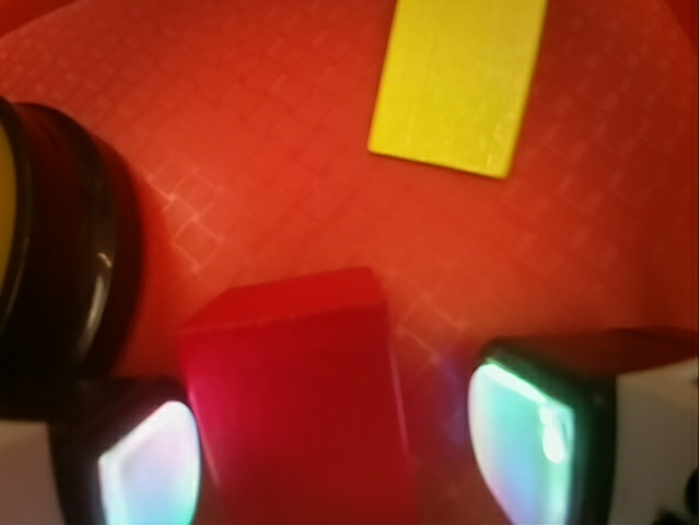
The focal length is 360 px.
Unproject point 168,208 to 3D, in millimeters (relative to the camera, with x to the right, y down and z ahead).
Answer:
(-36, -13, 78)

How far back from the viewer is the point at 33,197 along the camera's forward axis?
53mm

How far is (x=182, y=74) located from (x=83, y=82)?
29 millimetres

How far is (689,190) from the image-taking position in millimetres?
69

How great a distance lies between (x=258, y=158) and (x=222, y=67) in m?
0.027

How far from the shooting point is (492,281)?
0.224 feet

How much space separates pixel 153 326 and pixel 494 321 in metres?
0.067

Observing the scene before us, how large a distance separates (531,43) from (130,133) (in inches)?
3.52

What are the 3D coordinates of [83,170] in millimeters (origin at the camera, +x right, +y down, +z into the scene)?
(-48, -19, 66)

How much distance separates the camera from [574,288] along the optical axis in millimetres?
67

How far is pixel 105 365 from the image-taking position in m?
0.068

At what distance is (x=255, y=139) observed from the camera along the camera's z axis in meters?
0.079

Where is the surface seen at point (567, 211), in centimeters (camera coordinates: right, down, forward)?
(4.7, -1.1, 7.0)

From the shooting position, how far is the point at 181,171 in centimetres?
7.9

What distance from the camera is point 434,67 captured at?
7.0 centimetres

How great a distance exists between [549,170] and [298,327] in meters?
0.062

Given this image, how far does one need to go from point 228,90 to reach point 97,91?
36 millimetres

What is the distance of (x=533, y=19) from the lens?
66 millimetres
